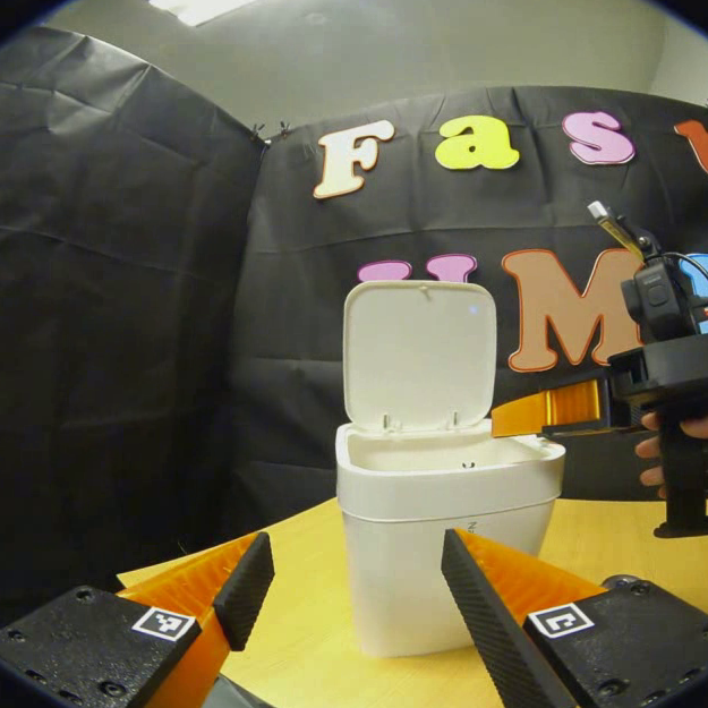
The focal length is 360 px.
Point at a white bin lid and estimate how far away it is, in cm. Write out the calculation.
Position in the image: (417, 323)
Edge pixels: (343, 356), (495, 356)
Span in the image = 495 - 343 = 152 px
Physical span ≈ 19.5 cm
Depth = focal length × physical span / span in the image = 360 × 19.5 / 152 = 46.2 cm
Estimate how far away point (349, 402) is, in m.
0.450
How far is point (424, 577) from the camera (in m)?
0.254
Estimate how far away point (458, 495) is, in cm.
24.5
